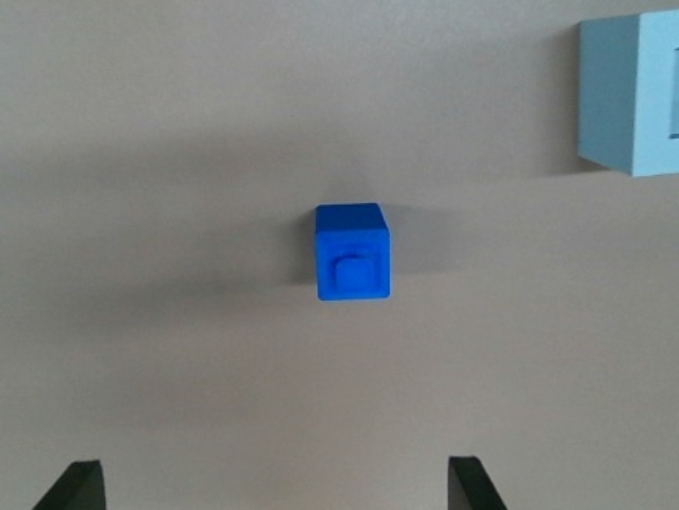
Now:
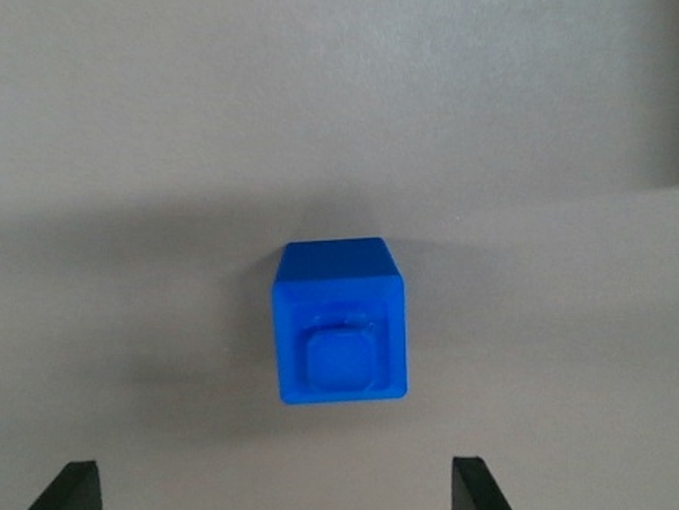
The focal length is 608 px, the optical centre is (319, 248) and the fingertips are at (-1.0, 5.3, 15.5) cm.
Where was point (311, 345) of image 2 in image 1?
[338, 267]
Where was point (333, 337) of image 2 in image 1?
[350, 262]
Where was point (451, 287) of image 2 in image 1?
[420, 234]
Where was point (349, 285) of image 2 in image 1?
[359, 233]
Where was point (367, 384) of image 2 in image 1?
[367, 289]
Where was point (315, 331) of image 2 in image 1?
[339, 259]
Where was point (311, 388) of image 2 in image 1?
[337, 291]
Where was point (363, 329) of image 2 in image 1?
[366, 258]
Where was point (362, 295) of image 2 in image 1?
[367, 239]
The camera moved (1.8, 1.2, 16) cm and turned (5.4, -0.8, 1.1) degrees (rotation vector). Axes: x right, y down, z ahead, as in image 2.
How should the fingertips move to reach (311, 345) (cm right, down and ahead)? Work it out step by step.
Same point in image 1: (338, 267)
Lens distortion: small, but the shift is too small to rely on once the turn is undone
Depth by eye: about 20.8 cm
Right of the camera = (x - centre x) * depth / focal length = (311 - 319) * 20.8 / 608 = -0.3 cm
Down from the camera = (y - centre y) * depth / focal length = (345 - 248) * 20.8 / 608 = 3.3 cm
From the fingertips = (right, down, depth) - fingertips = (-0.3, 3.3, 20.8) - (-1.0, 5.3, 15.5) = (0.7, -2.0, 5.3) cm
Between the fingers? no
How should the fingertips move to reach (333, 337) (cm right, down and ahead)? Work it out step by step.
Same point in image 1: (350, 262)
Lens distortion: small, but the shift is too small to rely on once the turn is undone
Depth by eye: about 20.7 cm
Right of the camera = (x - centre x) * depth / focal length = (333 - 319) * 20.7 / 608 = 0.5 cm
Down from the camera = (y - centre y) * depth / focal length = (337 - 248) * 20.7 / 608 = 3.0 cm
From the fingertips = (right, down, depth) - fingertips = (0.5, 3.0, 20.7) - (-1.0, 5.3, 15.5) = (1.5, -2.3, 5.2) cm
Between the fingers? no
